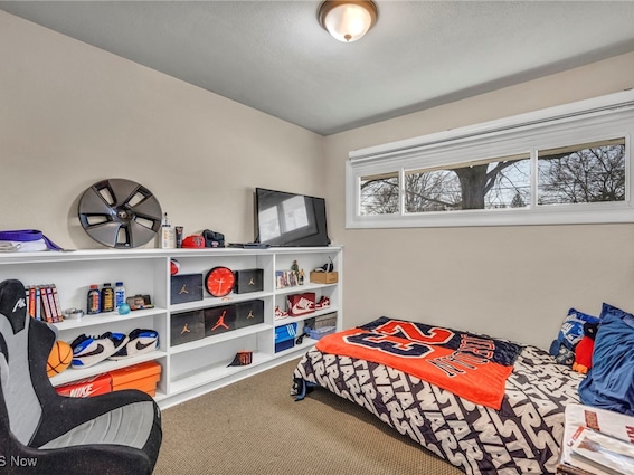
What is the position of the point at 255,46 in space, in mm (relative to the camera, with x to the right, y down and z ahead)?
(-419, -1325, 2212)

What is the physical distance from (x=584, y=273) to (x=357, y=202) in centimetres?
221

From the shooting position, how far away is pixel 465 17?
72.3 inches

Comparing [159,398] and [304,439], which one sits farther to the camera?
[159,398]

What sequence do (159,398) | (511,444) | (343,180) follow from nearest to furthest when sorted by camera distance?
(511,444) → (159,398) → (343,180)

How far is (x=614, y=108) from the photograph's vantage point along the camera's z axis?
2108 millimetres

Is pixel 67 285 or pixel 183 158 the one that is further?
pixel 183 158

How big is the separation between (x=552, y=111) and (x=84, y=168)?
11.4ft

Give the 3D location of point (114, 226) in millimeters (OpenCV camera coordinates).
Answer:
(-1433, -80, 2330)

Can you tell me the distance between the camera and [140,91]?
253 centimetres

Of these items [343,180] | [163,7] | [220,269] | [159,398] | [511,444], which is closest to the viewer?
[511,444]

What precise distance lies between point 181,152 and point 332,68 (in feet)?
4.73

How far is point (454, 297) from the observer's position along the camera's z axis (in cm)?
292

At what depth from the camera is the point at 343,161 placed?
3.83m

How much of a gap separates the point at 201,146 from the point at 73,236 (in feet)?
3.98

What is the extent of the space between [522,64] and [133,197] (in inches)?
122

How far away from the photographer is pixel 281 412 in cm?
232

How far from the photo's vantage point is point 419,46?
7.00 feet

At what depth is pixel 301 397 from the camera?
251 cm

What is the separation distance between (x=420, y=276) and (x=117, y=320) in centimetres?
258

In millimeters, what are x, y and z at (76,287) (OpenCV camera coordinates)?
(-1631, 343, 2245)

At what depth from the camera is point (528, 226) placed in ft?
8.29

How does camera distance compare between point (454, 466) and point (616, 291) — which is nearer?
point (454, 466)
